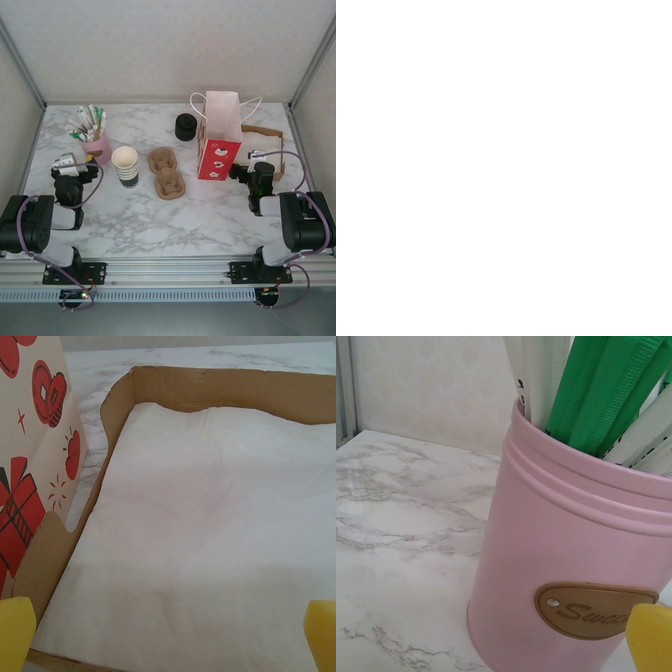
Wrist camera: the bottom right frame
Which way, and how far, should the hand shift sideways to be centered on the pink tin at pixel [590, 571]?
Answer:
Something like 5cm right.
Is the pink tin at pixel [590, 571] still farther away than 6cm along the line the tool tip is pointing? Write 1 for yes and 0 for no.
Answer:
0
